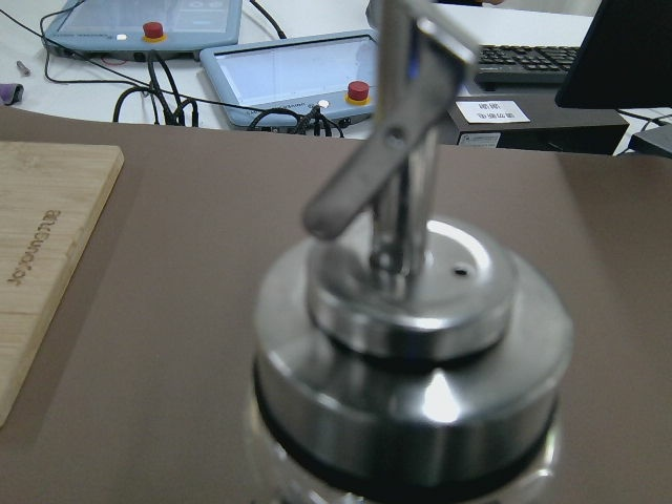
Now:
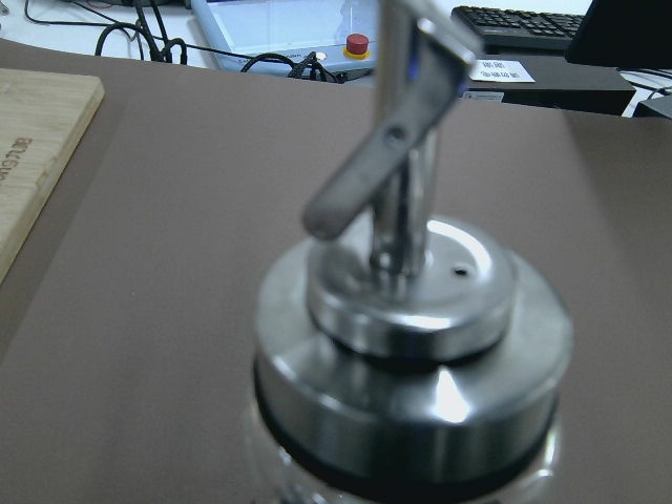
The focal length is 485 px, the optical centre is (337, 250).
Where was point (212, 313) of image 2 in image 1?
[230, 372]
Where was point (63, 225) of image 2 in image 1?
[91, 291]
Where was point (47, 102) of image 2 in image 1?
[73, 173]
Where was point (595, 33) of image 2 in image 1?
[583, 78]
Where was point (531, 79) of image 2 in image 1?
[526, 118]
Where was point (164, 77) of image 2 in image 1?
[178, 141]
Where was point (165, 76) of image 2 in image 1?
[179, 140]
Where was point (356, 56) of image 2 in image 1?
[357, 102]
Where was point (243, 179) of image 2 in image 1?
[254, 237]
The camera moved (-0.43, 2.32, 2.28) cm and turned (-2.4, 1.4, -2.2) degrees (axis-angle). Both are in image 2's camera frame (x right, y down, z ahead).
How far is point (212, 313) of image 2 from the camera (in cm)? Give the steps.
In image 1: (230, 372)
Lens distortion: small
With the camera's turn undone = (230, 372) rotated by (2.4, -1.4, 2.2) degrees = (214, 347)
Disparity in y = 347 − 313 = 34 px
Pixels from centre = 347 − 250 = 97 px
Depth = (focal length × move down − pixels from centre × move ahead) / disparity = (485 × 2.32 − 97 × 2.28) / 34 = (1125.2 − 221.16) / 34 = 904.04 / 34 = 26.6 cm
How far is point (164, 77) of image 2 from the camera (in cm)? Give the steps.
In image 1: (178, 141)
Lens distortion: small
With the camera's turn undone = (178, 141) rotated by (2.4, -1.4, 2.2) degrees = (168, 112)
Disparity in y = 112 − 77 = 35 px
Pixels from centre = 112 − 250 = -138 px
Depth = (focal length × move down − pixels from centre × move ahead) / disparity = (485 × 2.32 − (-138) × 2.28) / 35 = (1125.2 − (-314.64)) / 35 = 1439.84 / 35 = 41.1 cm
